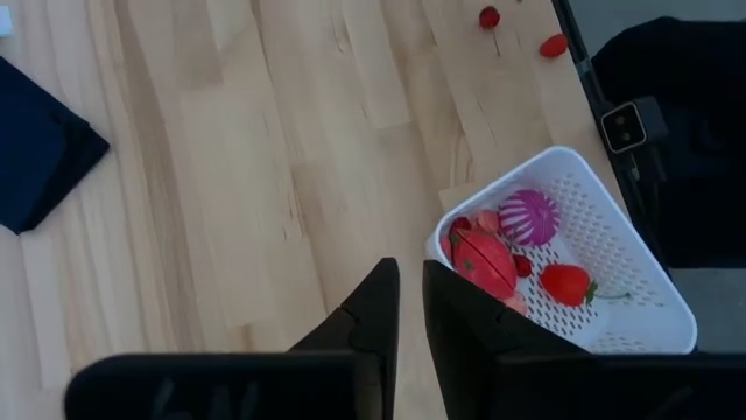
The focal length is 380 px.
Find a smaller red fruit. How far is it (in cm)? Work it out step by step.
Pixel: (567, 284)
Edge pixels: (560, 301), (575, 266)
Apparent span = √((575 - 560)² + (301 - 266)²) = 38 px
True span ≈ 3.6 cm
Distance from the camera = focal length × true span / apparent span = 380 × 3.6 / 38 = 36.0 cm
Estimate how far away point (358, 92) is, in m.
0.40
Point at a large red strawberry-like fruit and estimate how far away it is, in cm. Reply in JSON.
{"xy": [484, 259], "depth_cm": 33.6}
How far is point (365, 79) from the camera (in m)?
0.40
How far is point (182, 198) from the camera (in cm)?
36.6
